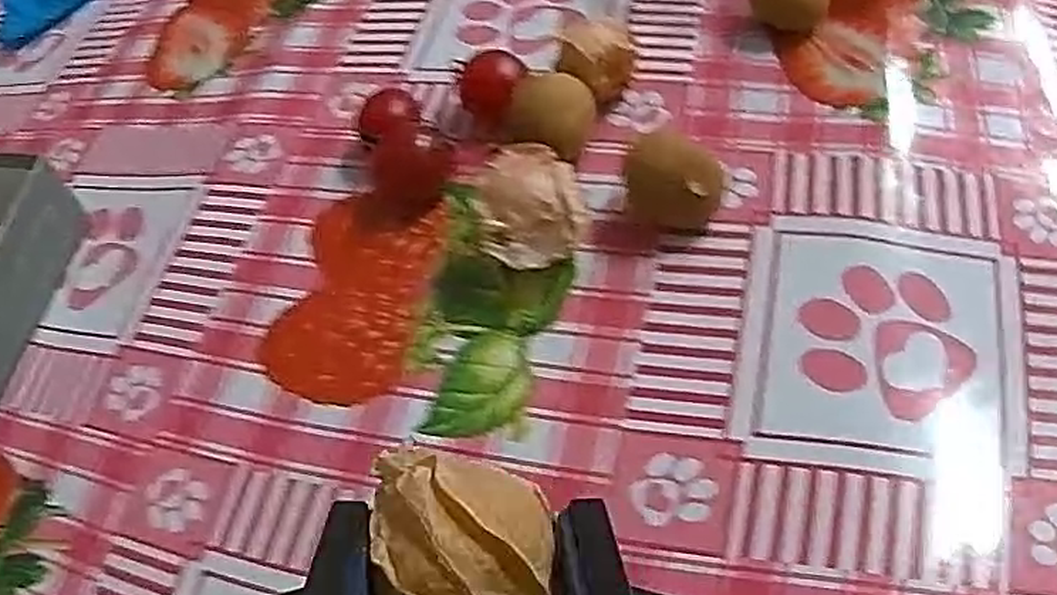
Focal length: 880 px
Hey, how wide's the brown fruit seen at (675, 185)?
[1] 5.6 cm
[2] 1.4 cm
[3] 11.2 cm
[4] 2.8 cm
[4] 2.8 cm
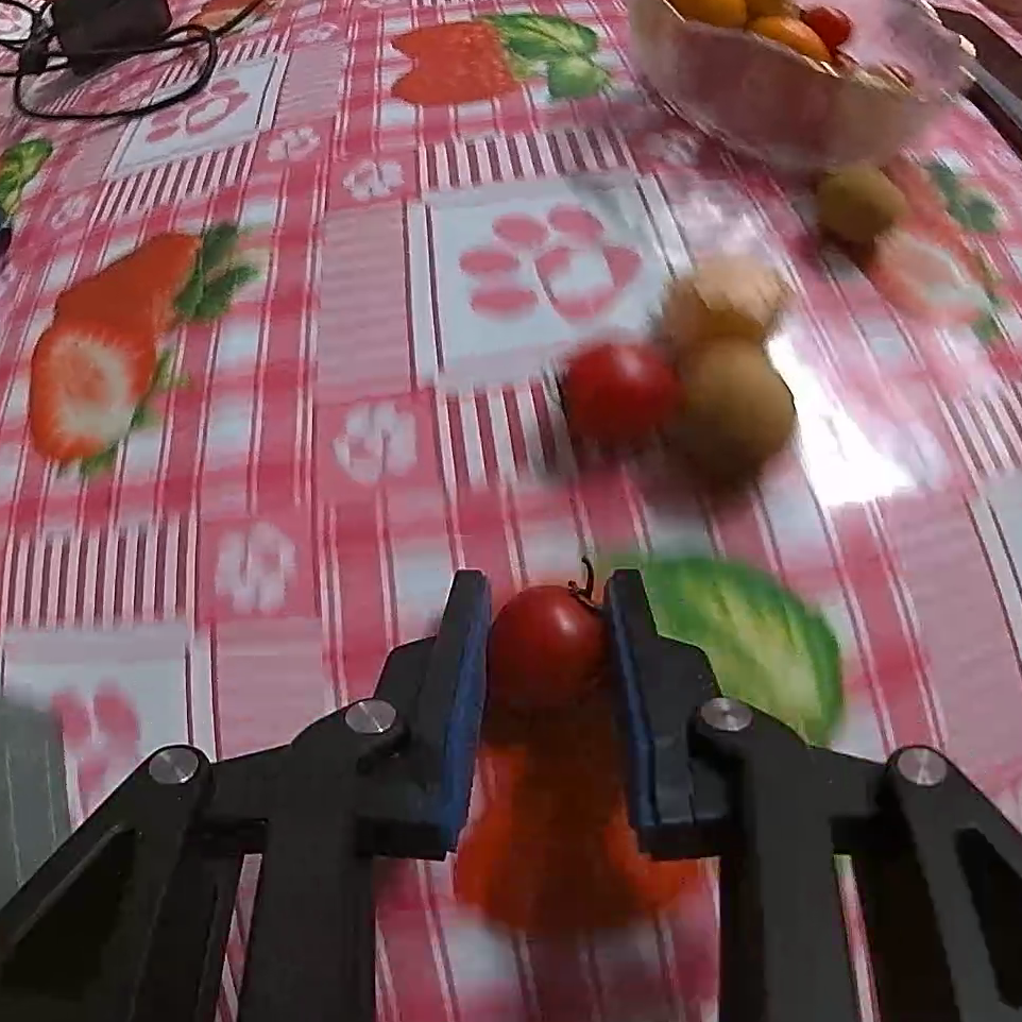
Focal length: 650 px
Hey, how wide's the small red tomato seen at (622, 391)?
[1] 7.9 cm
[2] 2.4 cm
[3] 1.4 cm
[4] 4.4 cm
[2] 2.4 cm
